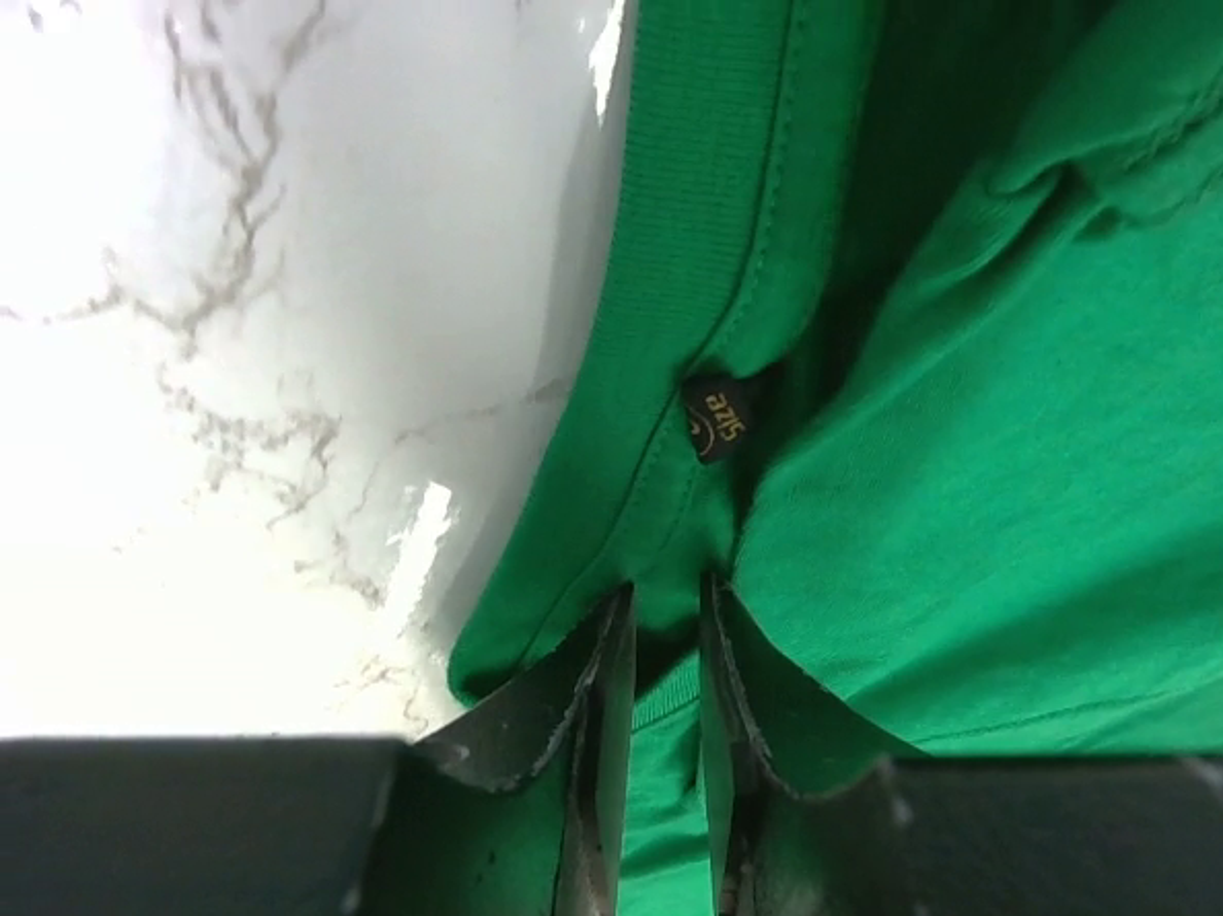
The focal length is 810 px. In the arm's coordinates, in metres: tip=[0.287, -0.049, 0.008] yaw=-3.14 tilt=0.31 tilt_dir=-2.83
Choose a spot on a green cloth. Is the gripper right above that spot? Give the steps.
Green cloth: at (1009, 231)
Where the gripper would land: (661, 598)
Offset right in the image ~ 0.044 m
Offset up in the image ~ 0.070 m
Image right, in the arm's axes = (cos(yaw), sin(yaw)) = (cos(-3.14), sin(-3.14)) = (-1.000, -0.002)
Image up, in the arm's axes = (-sin(yaw), cos(yaw)) = (0.002, -1.000)
Move = offset right * image right + offset up * image up = 0.044 * (-1.000, -0.002) + 0.070 * (0.002, -1.000) = (-0.044, -0.070) m
Goal = tip + move = (0.287, -0.049) + (-0.044, -0.070) = (0.243, -0.119) m
Distance to move = sqrt((-0.044)**2 + (-0.070)**2) = 0.083 m
Lined up (within 0.02 m)? 0.083 >= 0.02, so no
